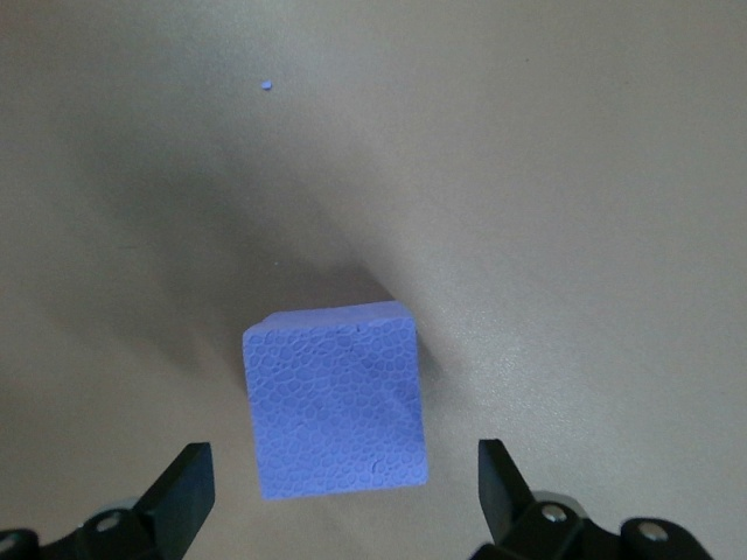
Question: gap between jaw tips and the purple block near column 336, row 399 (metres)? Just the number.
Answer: 0.020

